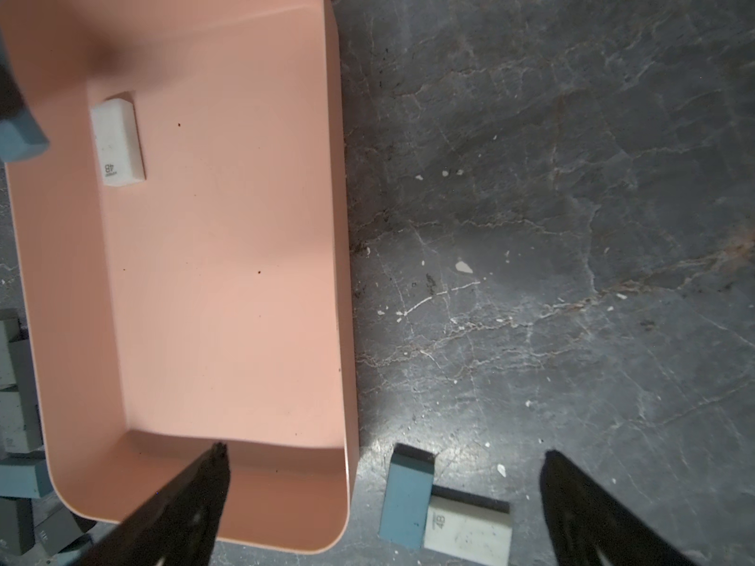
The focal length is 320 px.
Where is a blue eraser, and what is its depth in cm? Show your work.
Position in the image: (409, 484)
Opposite edges: (384, 497), (428, 505)
Span in the image = √((428 - 384)² + (505 - 497)²) = 45 px
Physical span ≈ 2.5 cm
Depth = focal length × physical span / span in the image = 320 × 2.5 / 45 = 17.8 cm
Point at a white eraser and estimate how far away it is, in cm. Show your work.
Position in the image: (113, 120)
Opposite edges: (95, 146), (138, 138)
Span in the image = √((138 - 95)² + (146 - 138)²) = 44 px
Physical span ≈ 2.7 cm
Depth = focal length × physical span / span in the image = 320 × 2.7 / 44 = 19.6 cm
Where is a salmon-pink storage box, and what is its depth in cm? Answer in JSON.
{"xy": [185, 274], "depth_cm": 20.1}
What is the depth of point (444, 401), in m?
0.179
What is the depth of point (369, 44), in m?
0.169
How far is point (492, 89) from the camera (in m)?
0.161
